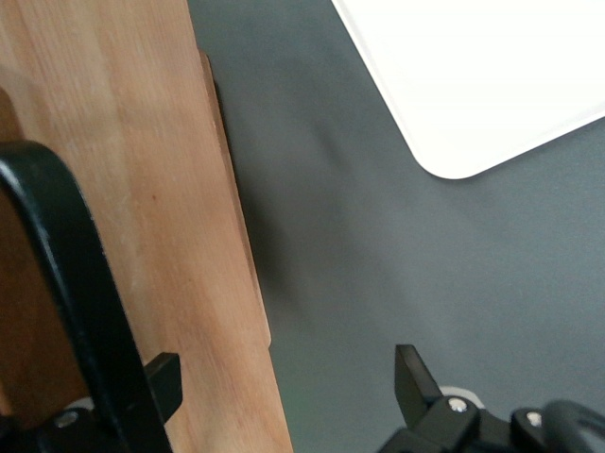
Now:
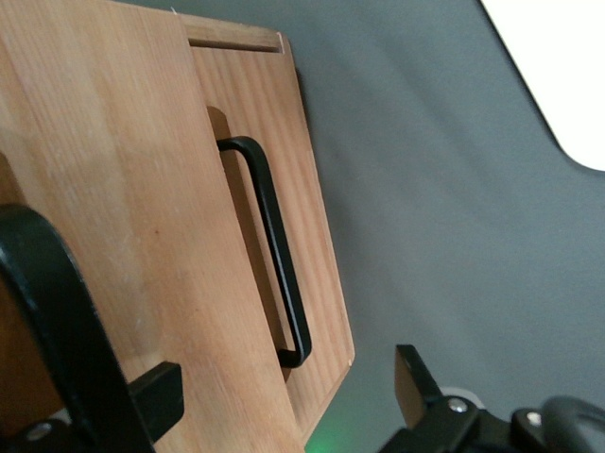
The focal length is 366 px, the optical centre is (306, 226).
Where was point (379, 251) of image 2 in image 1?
[286, 246]
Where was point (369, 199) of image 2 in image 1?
[276, 199]
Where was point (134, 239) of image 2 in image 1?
moved
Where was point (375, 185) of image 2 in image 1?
[281, 186]
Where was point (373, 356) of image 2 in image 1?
[287, 342]
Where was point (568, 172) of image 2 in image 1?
[425, 178]
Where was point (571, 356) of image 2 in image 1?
[439, 337]
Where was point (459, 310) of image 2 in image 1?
[353, 298]
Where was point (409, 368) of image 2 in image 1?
on the gripper
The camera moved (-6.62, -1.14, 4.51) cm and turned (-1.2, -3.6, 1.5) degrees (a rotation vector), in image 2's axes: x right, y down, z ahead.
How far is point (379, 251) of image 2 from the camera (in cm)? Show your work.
In image 1: (286, 246)
Lens distortion: small
Corrected for the turn = (286, 246) rotated by (1.2, 3.6, -1.5) degrees = (309, 239)
Disparity in x = 309 − 379 = -70 px
Pixels from centre = 309 − 306 = 3 px
Depth = (focal length × move right − pixels from centre × move ahead) / disparity = (366 × (-6.62) − 3 × 4.51) / (-70) = (-2422.92 − 13.53) / (-70) = -2436.45 / (-70) = 34.8 cm
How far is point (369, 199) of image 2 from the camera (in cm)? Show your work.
In image 1: (276, 199)
Lens distortion: small
Corrected for the turn = (276, 199) rotated by (1.2, 3.6, -1.5) degrees = (298, 192)
Disparity in x = 298 − 369 = -71 px
Pixels from centre = 298 − 306 = -8 px
Depth = (focal length × move right − pixels from centre × move ahead) / disparity = (366 × (-6.62) − (-8) × 4.51) / (-71) = (-2422.92 − (-36.08)) / (-71) = -2386.84 / (-71) = 33.6 cm
